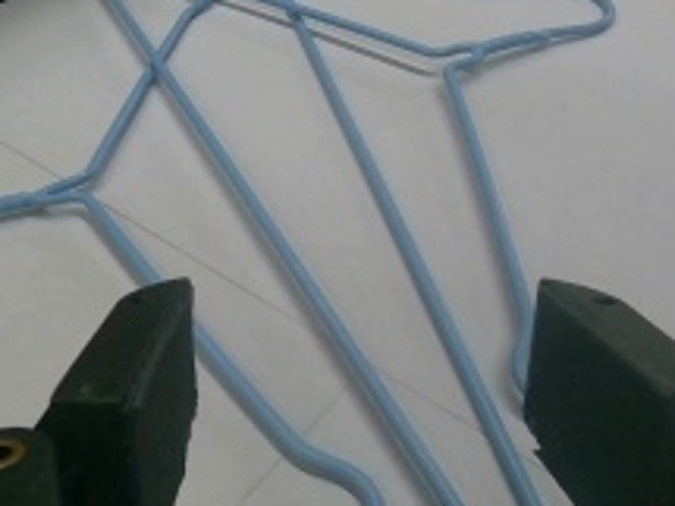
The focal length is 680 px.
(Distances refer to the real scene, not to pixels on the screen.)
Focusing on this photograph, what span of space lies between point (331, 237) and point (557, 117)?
105mm

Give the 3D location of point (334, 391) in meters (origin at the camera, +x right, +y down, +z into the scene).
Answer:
(-0.001, 0.038, 0.185)

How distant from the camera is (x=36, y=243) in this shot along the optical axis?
0.754 ft

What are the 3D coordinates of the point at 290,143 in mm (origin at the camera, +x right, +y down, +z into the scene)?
(-18, -42, 263)

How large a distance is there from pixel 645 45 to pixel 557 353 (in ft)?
0.81

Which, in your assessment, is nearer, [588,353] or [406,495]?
[588,353]

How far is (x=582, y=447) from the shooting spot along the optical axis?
8.9 cm

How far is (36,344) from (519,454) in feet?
0.46

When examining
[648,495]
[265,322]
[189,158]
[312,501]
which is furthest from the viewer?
[189,158]

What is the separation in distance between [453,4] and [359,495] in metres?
0.25

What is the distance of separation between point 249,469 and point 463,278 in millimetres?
87

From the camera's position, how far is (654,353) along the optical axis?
82mm

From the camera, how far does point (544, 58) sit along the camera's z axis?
0.970ft

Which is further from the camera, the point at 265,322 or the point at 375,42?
the point at 375,42

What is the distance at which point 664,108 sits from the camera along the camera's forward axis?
268mm

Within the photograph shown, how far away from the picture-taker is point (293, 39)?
0.32 meters

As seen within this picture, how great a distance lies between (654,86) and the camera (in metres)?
0.28

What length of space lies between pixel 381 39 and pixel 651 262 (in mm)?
157

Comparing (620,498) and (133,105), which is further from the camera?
(133,105)

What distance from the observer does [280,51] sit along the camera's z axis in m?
0.31

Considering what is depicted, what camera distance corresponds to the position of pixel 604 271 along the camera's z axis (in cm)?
21.1

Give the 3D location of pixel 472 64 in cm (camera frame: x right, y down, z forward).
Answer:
(5.5, -7.7, 29.1)

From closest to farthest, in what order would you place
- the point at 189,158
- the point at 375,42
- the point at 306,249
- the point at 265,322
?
the point at 265,322 → the point at 306,249 → the point at 189,158 → the point at 375,42
